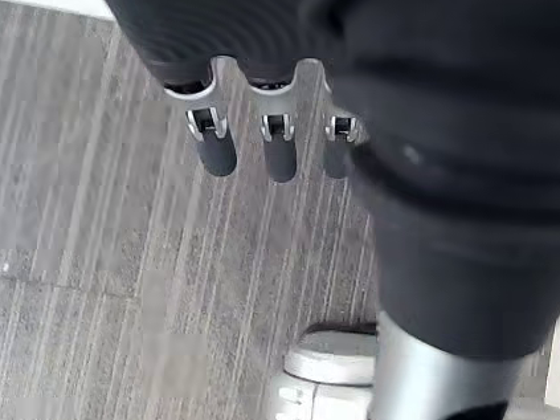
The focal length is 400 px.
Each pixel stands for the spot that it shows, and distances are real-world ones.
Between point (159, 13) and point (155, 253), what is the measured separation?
579mm

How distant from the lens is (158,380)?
0.61 metres

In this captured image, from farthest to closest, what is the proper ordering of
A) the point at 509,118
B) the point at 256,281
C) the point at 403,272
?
the point at 256,281 > the point at 403,272 > the point at 509,118

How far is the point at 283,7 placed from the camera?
6.8 cm

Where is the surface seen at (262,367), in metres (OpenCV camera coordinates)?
(-0.024, 0.235, 0.604)

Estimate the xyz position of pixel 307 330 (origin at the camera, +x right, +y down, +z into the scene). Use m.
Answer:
(0.043, 0.183, 0.605)

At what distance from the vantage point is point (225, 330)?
0.61 meters

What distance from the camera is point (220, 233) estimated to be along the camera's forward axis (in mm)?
623

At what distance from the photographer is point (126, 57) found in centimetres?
65.3

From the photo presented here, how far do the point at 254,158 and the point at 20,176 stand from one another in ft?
1.09

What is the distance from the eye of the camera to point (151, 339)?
61.7 cm

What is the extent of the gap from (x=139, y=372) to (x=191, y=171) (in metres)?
0.30

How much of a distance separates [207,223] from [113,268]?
146 millimetres

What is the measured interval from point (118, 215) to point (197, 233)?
116mm

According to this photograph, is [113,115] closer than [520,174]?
No

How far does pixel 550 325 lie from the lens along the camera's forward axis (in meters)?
0.07

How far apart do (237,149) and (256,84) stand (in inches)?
19.85

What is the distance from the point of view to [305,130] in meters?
0.63

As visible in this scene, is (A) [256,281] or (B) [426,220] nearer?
(B) [426,220]

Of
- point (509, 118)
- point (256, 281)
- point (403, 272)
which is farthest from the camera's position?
point (256, 281)

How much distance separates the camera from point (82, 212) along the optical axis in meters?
0.64

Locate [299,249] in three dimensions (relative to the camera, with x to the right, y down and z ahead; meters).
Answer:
(0.032, 0.061, 0.614)

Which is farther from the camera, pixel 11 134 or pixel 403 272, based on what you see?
pixel 11 134
